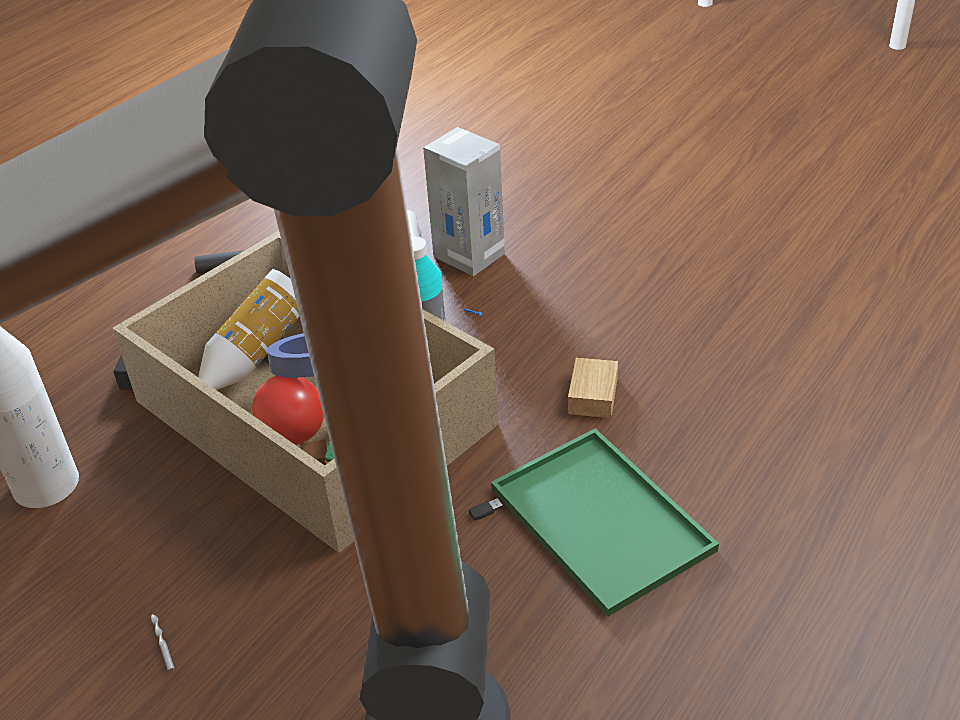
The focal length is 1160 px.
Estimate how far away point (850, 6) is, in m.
2.22
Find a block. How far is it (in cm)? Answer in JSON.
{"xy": [593, 387], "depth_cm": 139.9}
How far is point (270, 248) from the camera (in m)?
1.51
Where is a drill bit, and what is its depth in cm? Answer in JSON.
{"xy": [163, 645], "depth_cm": 117.3}
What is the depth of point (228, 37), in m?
2.25
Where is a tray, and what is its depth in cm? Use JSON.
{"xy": [604, 520], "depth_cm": 127.3}
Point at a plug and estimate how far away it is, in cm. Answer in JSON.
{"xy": [485, 509], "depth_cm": 128.7}
